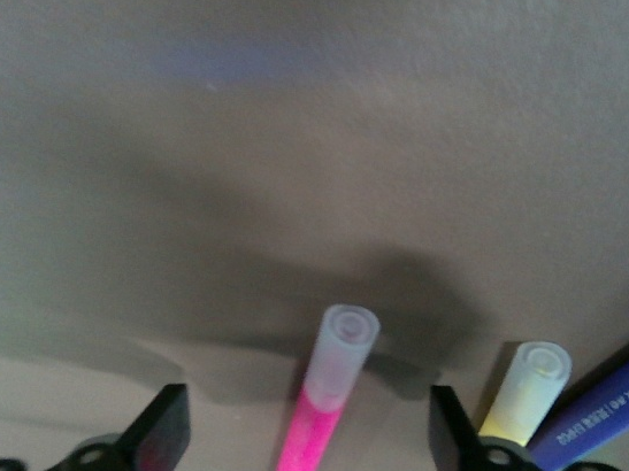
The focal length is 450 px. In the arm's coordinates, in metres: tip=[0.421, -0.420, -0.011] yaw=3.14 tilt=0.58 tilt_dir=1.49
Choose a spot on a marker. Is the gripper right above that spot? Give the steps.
Marker: at (312, 452)
Going straight down, the gripper lands at: (308, 416)
Error right in the picture ≈ 0.002 m
Error up in the picture ≈ 0.002 m
Picture right, in the arm's axes = (cos(yaw), sin(yaw)) = (cos(3.14), sin(3.14)) = (-1.000, 0.002)
Picture up, in the arm's axes = (-sin(yaw), cos(yaw)) = (-0.002, -1.000)
Move = error right × picture right + error up × picture up = 0.002 × (-1.000, 0.002) + 0.002 × (-0.002, -1.000) = (-0.002, -0.002) m
Goal = tip + move = (0.421, -0.420) + (-0.002, -0.002) = (0.419, -0.422) m
Length of the move = √((-0.002)² + (-0.002)²) = 0.003 m
Lined up (within 0.02 m)? 0.003 < 0.02, so yes
